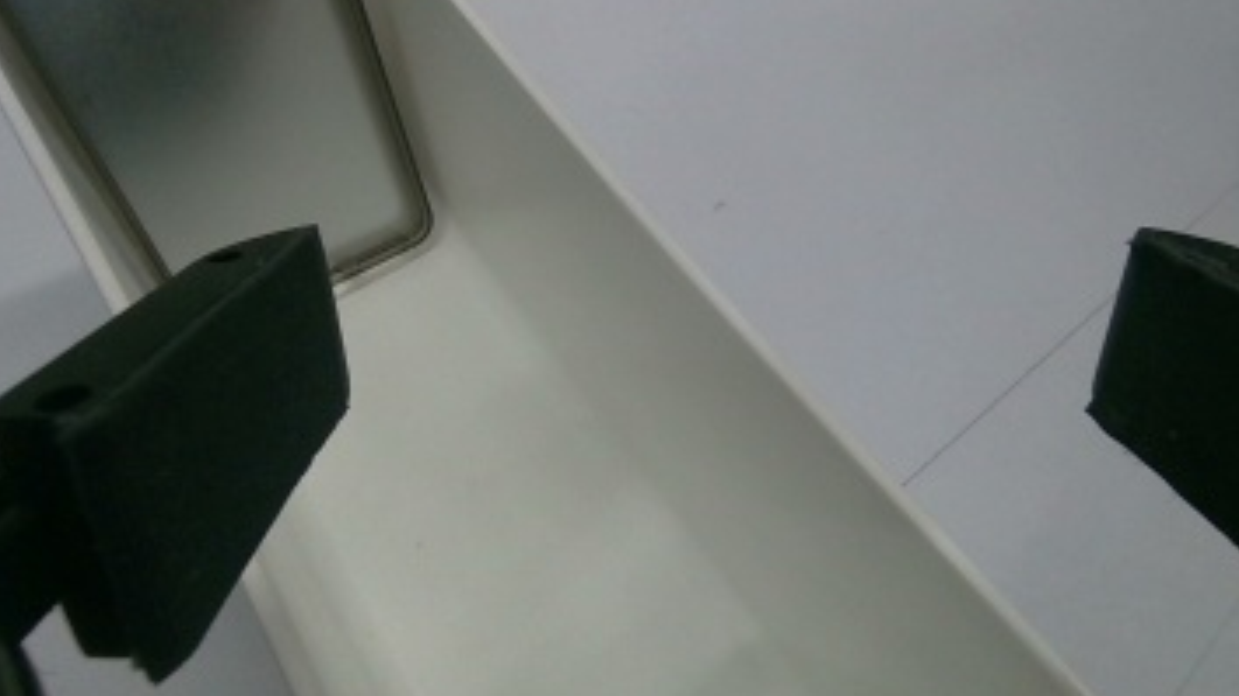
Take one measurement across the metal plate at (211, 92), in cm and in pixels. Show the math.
Physical span ≈ 7.9 cm
Edges: (60, 115), (363, 16)
Span in pixels = √((363 − 60)² + (115 − 16)²) = 319 px
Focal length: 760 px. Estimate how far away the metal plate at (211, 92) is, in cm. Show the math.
Depth = focal length × physical span ÷ span in pixels = 760 × 7.9 ÷ 319 = 18.8 cm
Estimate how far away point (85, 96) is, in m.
0.183
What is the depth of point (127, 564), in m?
0.057
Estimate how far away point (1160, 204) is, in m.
0.336
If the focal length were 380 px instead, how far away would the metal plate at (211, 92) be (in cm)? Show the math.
Depth = focal length × physical span ÷ span in pixels = 380 × 7.9 ÷ 319 = 9.4 cm
